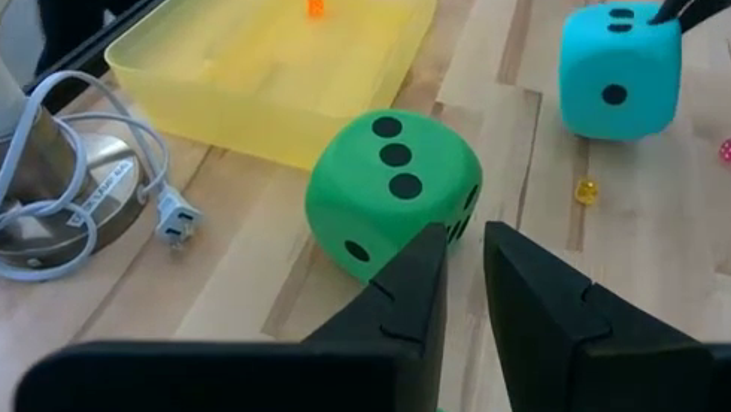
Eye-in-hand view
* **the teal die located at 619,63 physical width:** 7.9 cm.
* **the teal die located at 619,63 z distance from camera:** 32.5 cm.
